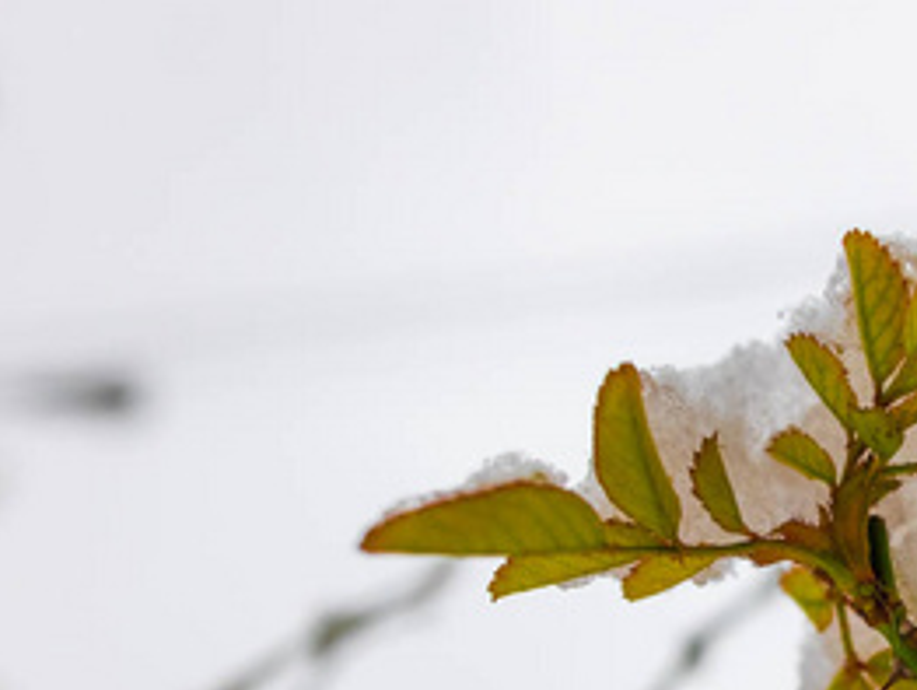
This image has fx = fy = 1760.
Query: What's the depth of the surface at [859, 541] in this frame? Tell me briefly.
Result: Estimated at 215mm.
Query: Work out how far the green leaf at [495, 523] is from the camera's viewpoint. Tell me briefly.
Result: About 196mm from the camera.
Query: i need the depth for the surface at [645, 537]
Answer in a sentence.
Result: I'd say 212mm.
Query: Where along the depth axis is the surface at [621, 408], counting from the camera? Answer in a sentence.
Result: It's about 207mm away.
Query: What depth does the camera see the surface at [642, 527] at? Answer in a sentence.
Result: The camera is 211mm from the surface at [642, 527].
